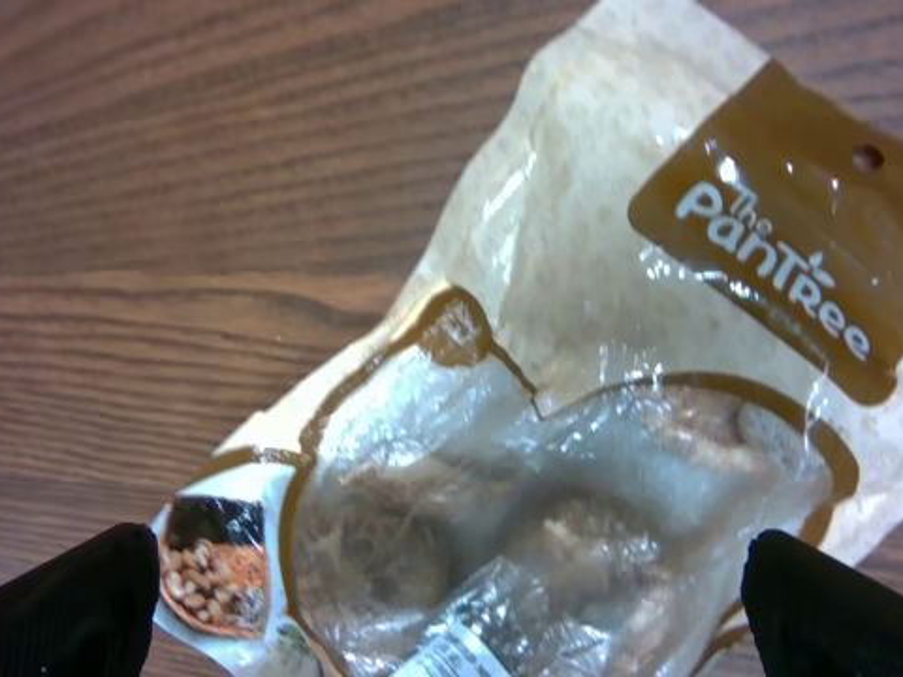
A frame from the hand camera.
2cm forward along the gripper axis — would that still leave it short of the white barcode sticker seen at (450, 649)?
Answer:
yes
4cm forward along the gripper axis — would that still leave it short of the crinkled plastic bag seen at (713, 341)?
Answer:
yes
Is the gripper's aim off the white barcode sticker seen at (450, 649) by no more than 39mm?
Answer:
no
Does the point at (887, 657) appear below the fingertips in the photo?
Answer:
yes
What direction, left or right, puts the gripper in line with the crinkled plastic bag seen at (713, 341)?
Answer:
right
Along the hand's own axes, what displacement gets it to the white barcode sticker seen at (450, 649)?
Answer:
left 0.1cm, down 6.2cm and forward 3.3cm
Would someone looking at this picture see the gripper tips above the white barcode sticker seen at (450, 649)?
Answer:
yes
